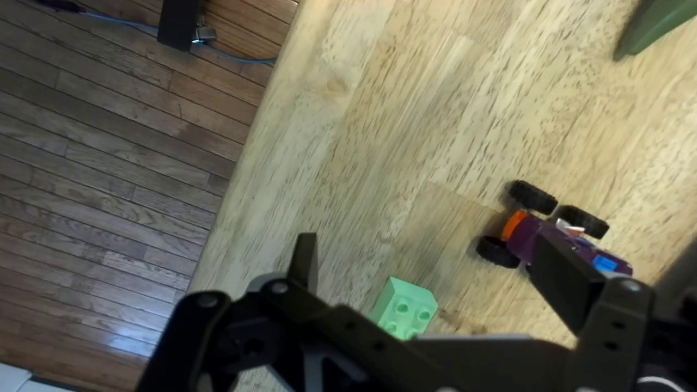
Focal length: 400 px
Question: Which of the surface at column 591, row 197 or the surface at column 179, row 267 is the shorter distance from the camera?
Answer: It looks like the surface at column 591, row 197 is nearer.

Question: Which of the surface at column 413, row 245 or the surface at column 258, row 22 is the shorter distance from the camera?
Answer: It looks like the surface at column 413, row 245 is nearer.

Question: Which of the surface at column 53, row 231 or the surface at column 290, row 118 is the shorter distance from the camera?
Answer: It looks like the surface at column 290, row 118 is nearer.

